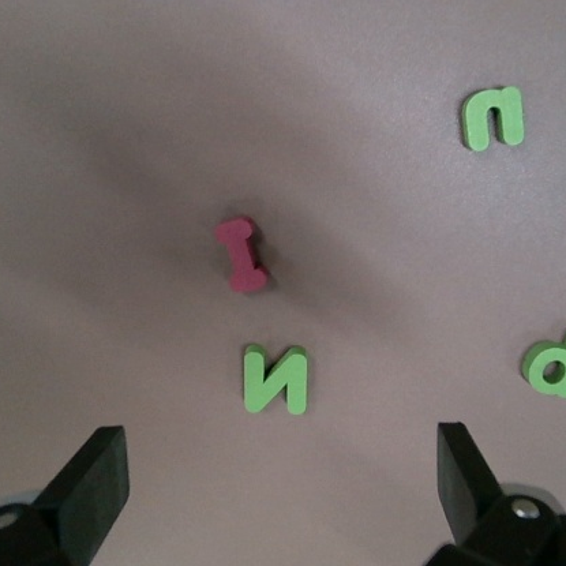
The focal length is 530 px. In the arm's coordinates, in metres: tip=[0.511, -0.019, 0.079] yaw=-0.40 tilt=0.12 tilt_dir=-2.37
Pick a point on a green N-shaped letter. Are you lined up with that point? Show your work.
Green N-shaped letter: at (289, 375)
Going straight down, the gripper lands at: (300, 327)
Gap right in the picture ≈ -0.005 m
Gap up in the picture ≈ -0.021 m
Picture right, in the arm's axes = (cos(yaw), sin(yaw)) = (cos(-0.40), sin(-0.40)) = (0.921, -0.389)
Picture up, in the arm's axes = (-sin(yaw), cos(yaw)) = (0.389, 0.921)
Move = gap right × picture right + gap up × picture up = -0.005 × (0.921, -0.389) + (-0.021) × (0.389, 0.921) = (-0.013, -0.017) m
New position = tip + move = (0.511, -0.019) + (-0.013, -0.017) = (0.498, -0.036) m
Length of the move = √((-0.013)² + (-0.017)²) = 0.021 m
Lined up (within 0.02 m)? 0.021 ≥ 0.02, so no
